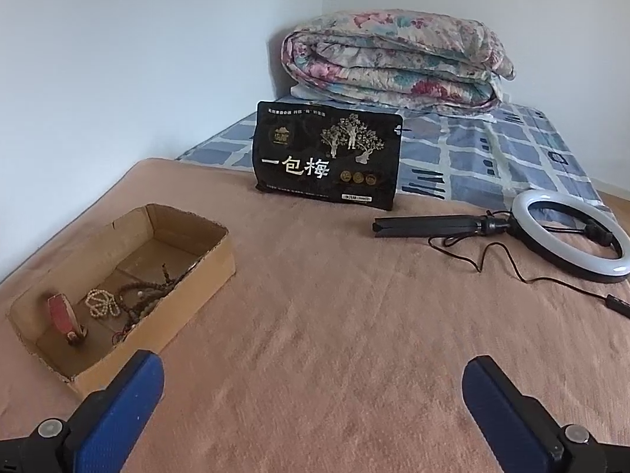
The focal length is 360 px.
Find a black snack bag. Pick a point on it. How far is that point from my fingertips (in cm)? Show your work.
Where the fingertips would meet: pixel (312, 347), depth ≈ 12.9 cm
Black snack bag: pixel (314, 150), depth ≈ 56.1 cm
Ahead = object depth − fingertip depth = 56.1 − 12.9 = 43.2 cm
Right of the fingertips ≈ 0.7 cm
Down from the fingertips ≈ -19.0 cm
Total distance = √(ahead² + right² + down²) = √(43.2² + 0.7² + (-19.0)²) = 47.2 cm
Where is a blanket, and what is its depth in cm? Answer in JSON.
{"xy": [435, 63], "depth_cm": 96.4}
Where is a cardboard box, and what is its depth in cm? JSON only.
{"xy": [131, 249], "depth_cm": 48.0}
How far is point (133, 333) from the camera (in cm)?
29.9
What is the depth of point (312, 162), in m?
0.566
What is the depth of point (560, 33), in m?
1.047
